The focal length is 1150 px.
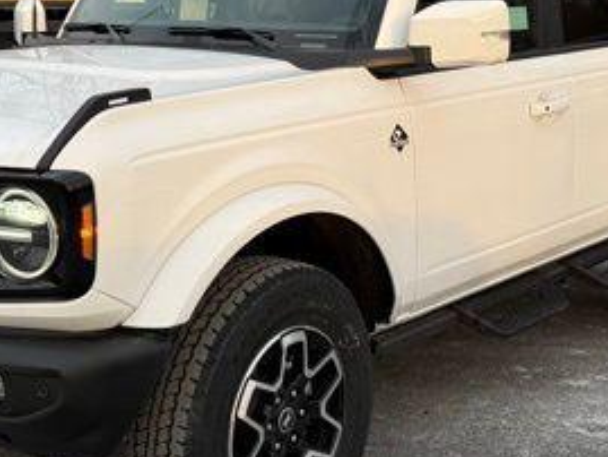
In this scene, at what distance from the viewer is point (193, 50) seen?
3.77m

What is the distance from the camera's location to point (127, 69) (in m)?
3.34

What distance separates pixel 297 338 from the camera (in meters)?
3.12

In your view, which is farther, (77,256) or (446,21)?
(446,21)

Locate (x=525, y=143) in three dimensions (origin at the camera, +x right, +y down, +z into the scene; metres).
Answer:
(0.78, -0.30, 4.13)

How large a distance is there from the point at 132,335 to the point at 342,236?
0.91 m

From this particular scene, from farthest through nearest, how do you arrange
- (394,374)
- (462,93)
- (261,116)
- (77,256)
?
1. (394,374)
2. (462,93)
3. (261,116)
4. (77,256)

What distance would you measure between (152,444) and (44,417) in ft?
1.04

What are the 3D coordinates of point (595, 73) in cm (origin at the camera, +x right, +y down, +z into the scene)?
(113, -60, 453)

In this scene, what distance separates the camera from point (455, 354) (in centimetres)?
504

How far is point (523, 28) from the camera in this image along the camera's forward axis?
4.22 metres

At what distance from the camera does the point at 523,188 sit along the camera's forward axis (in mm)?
4144

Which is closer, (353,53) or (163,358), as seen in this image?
(163,358)

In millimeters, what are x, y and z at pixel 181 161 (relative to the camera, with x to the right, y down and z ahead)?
(-299, -163, 2800)

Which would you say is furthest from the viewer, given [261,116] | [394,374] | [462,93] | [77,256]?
[394,374]

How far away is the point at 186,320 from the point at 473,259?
146cm

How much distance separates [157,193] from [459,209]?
1.38 metres

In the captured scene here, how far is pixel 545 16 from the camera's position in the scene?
4363 mm

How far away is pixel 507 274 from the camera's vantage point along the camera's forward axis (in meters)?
4.21

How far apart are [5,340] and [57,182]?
43cm

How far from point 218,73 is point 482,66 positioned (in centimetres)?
111

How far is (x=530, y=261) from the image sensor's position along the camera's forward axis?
14.2 ft

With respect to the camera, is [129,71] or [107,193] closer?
[107,193]
